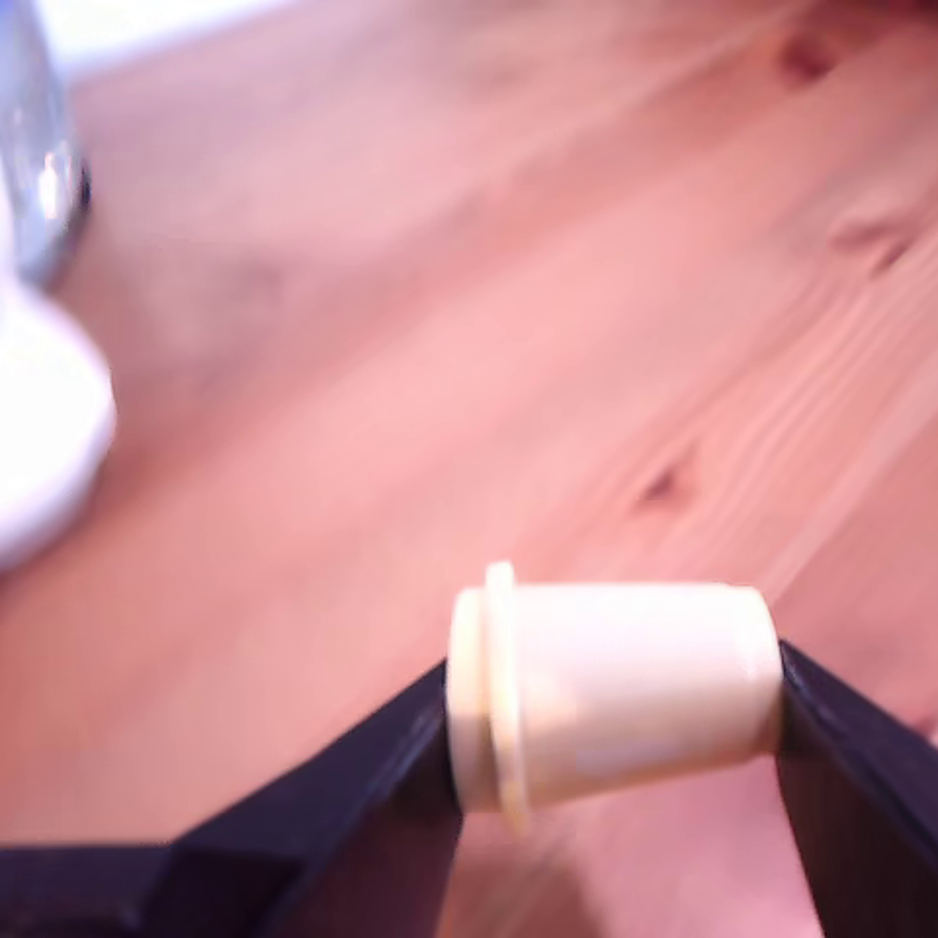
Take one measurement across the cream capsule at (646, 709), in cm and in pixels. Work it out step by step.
Physical size ≈ 4.2 cm
Edge pixels: (447, 692), (780, 721)
Apparent size = √((780 - 447)² + (721 - 692)²) = 334 px
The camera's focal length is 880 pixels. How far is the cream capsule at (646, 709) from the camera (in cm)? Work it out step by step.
Distance = focal length × physical size / apparent size = 880 × 4.2 / 334 = 11.1 cm
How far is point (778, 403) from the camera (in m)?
0.27
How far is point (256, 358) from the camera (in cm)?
26.9
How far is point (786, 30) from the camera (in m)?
0.44
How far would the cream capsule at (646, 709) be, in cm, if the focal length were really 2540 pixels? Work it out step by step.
Distance = focal length × physical size / apparent size = 2540 × 4.2 / 334 = 31.9 cm
